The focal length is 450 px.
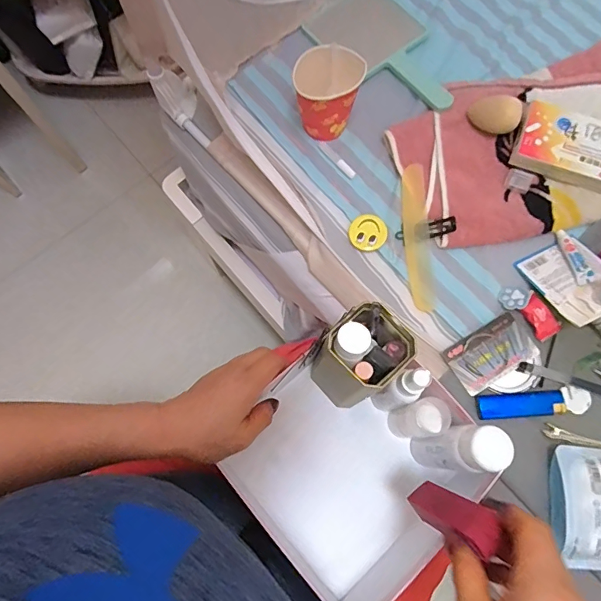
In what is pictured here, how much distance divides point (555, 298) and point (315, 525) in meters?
0.342

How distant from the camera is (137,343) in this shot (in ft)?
3.137

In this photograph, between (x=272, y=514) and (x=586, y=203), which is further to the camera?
(x=586, y=203)

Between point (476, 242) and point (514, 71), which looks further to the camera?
point (514, 71)

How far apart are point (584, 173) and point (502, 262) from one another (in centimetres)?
12.3

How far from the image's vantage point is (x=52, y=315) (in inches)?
39.57

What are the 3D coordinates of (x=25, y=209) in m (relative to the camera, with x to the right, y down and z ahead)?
(-0.652, -0.217, 1.060)

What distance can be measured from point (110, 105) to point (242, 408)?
105.1 centimetres

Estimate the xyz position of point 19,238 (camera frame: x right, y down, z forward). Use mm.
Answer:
(-660, -146, 1051)

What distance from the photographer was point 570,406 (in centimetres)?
45.3

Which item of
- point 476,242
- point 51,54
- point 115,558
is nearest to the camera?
point 115,558

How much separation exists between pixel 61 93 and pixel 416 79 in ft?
3.176

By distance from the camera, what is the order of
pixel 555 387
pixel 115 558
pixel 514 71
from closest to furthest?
pixel 115 558
pixel 555 387
pixel 514 71

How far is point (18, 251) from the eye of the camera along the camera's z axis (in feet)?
3.428

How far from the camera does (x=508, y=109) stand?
49.2cm

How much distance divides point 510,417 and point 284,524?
253 mm

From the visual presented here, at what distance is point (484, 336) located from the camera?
1.543ft

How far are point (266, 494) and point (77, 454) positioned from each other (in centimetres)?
20.5

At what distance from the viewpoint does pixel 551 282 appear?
47.7 centimetres

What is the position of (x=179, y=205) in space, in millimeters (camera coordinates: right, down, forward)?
(-202, -158, 745)

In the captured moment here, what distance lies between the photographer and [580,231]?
508mm

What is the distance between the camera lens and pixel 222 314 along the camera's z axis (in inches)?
37.94
